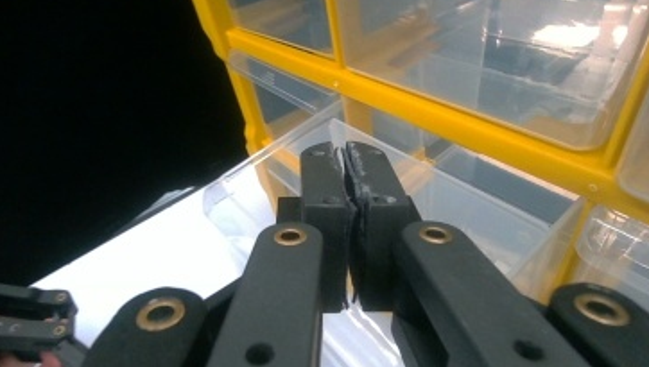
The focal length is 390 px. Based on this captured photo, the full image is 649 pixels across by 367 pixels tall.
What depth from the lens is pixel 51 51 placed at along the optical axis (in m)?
0.425

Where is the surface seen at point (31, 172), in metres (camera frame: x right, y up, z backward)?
(-0.358, 0.013, -0.461)

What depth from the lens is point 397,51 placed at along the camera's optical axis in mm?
202

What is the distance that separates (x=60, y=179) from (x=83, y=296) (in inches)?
6.53

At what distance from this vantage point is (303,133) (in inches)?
7.76

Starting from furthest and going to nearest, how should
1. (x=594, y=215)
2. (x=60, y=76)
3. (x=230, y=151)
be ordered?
(x=230, y=151), (x=60, y=76), (x=594, y=215)

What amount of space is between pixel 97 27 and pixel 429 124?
0.429 m

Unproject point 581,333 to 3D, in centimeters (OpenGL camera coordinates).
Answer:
(3.7, -2.1, -5.6)

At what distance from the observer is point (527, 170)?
0.447ft

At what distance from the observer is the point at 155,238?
44.1 centimetres

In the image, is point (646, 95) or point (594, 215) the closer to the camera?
point (646, 95)

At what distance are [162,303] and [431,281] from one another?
43 millimetres

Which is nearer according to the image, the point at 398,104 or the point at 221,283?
the point at 398,104

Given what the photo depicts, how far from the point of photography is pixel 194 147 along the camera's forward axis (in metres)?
0.555

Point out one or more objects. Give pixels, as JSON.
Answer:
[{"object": "open drawer", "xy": [470, 215]}]

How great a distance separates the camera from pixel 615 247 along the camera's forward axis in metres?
0.124

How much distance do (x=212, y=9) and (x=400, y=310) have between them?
0.252 metres

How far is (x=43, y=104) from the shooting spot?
17.48 inches
